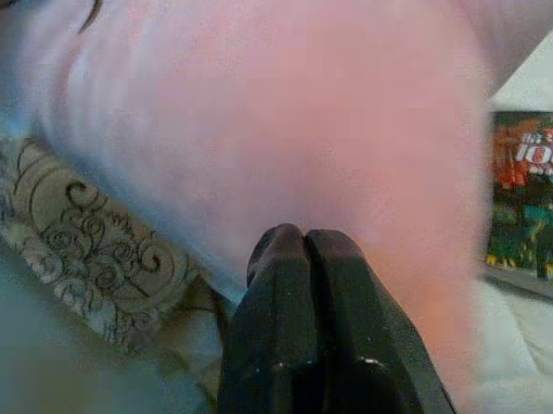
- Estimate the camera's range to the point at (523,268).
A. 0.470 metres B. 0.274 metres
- B
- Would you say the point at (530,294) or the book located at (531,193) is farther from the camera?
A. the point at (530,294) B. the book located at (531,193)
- B
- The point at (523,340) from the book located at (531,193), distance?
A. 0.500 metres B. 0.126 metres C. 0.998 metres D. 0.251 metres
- B
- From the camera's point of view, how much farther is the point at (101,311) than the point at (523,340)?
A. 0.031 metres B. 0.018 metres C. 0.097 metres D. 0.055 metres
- D
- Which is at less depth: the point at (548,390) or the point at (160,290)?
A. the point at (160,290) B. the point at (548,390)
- B
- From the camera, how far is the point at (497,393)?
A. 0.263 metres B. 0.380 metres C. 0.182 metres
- A
